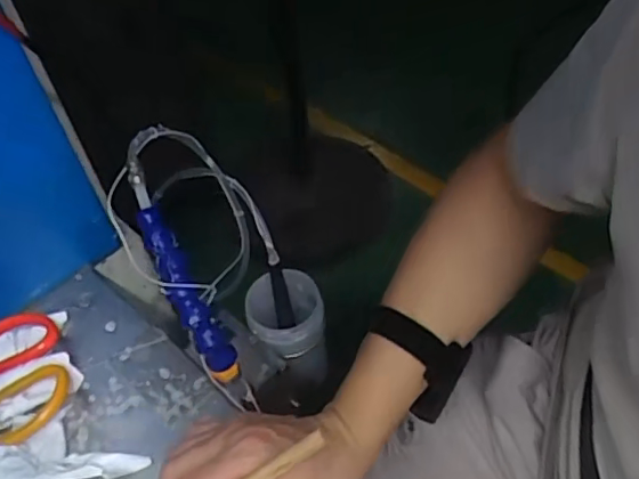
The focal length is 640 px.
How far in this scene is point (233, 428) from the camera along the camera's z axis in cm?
41.9

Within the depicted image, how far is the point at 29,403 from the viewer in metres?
0.501

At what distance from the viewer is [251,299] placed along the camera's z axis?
0.621 meters

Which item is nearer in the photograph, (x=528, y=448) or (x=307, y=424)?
(x=307, y=424)

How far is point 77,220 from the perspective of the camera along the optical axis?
570 mm

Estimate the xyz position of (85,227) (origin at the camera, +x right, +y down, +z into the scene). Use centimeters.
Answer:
(-21.2, -1.1, 57.8)

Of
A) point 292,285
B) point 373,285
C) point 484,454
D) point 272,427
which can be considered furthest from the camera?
point 373,285

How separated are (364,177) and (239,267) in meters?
1.085

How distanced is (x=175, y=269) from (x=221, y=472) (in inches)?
6.14

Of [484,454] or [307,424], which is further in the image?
[484,454]

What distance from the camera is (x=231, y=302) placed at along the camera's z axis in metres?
0.705

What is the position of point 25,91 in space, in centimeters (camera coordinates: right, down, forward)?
(-21.3, -10.7, 46.5)

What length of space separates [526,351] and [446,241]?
0.531 ft

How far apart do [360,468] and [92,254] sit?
32.1cm

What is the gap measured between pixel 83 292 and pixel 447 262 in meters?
0.338

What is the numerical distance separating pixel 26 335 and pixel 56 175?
141 millimetres

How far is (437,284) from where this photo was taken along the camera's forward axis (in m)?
0.445

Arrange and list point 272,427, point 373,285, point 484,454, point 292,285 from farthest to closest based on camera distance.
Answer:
point 373,285
point 292,285
point 484,454
point 272,427

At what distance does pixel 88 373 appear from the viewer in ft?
1.729

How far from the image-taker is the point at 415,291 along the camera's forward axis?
45.0cm

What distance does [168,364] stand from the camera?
52.6 cm

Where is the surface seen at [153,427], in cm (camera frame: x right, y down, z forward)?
(-12.8, 14.5, 49.3)

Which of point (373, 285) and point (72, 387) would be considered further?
point (373, 285)
